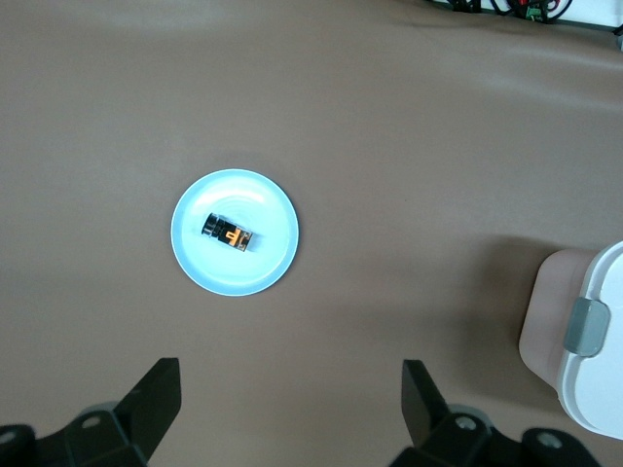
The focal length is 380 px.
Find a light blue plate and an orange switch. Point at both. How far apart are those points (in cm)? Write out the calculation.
Light blue plate: pixel (265, 266), depth ≈ 56.7 cm
Orange switch: pixel (229, 233), depth ≈ 52.9 cm
Difference in the image plane ≈ 6.7 cm
Depth difference = 56.7 − 52.9 = 3.8 cm
Straight-line distance = √(difference in the image plane² + depth difference²) = √(6.7² + 3.8²) = 7.7 cm
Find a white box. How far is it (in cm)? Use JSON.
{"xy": [596, 390], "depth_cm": 43.3}
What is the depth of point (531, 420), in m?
0.591
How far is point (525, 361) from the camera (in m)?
0.569
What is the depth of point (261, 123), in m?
0.562
